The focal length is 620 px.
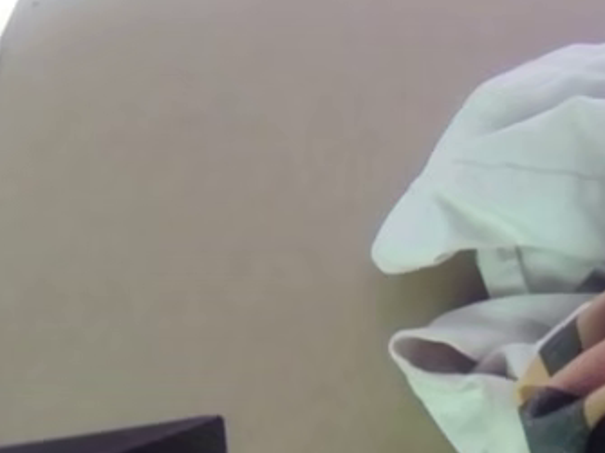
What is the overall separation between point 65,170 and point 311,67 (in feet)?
0.53

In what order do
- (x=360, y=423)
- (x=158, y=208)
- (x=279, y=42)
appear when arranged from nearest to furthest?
1. (x=360, y=423)
2. (x=158, y=208)
3. (x=279, y=42)

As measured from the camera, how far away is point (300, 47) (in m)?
0.38

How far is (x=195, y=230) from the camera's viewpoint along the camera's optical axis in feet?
1.06

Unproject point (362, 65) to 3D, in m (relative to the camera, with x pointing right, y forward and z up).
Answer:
(0.034, 0.368, 0.098)

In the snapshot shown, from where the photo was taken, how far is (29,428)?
0.909ft

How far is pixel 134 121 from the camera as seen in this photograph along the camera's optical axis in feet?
1.22

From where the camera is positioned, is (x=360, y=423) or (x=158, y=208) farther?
(x=158, y=208)

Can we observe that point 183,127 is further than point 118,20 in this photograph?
No

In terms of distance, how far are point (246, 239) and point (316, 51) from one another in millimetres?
137

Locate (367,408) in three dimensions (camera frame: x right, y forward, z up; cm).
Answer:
(2.7, 26.0, -7.9)

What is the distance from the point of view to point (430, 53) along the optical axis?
1.203 ft

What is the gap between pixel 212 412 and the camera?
0.27m

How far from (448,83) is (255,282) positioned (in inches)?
6.37

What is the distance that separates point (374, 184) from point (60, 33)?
0.930 ft

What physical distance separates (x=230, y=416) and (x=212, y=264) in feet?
0.26

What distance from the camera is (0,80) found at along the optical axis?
1.380 ft

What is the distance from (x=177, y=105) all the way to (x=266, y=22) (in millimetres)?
85

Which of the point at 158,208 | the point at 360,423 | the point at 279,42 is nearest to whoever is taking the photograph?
the point at 360,423

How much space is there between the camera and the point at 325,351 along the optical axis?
27.7cm

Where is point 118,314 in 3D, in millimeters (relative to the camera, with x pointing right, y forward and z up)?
(-94, 303, -43)

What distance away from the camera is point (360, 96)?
0.35 m

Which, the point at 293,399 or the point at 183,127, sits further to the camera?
the point at 183,127
